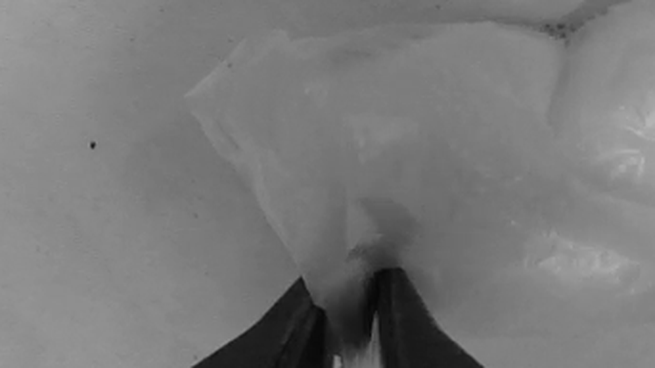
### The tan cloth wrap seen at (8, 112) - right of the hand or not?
No

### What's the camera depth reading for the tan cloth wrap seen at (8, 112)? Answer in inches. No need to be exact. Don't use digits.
Six inches

